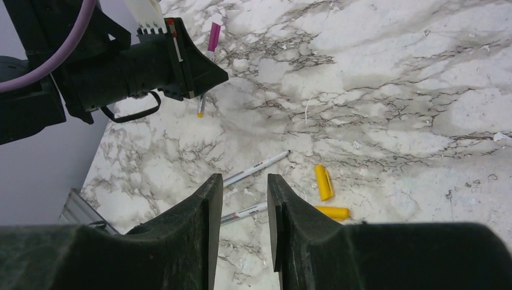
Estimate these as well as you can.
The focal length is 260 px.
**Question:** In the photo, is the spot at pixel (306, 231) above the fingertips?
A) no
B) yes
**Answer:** A)

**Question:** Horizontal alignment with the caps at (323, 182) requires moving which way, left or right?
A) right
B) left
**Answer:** A)

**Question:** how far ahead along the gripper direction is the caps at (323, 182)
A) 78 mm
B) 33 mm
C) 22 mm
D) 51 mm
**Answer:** A)

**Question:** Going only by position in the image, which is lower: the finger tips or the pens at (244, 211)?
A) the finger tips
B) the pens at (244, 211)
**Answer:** B)

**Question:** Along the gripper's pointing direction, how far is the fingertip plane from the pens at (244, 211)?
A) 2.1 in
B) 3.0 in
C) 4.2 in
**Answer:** B)

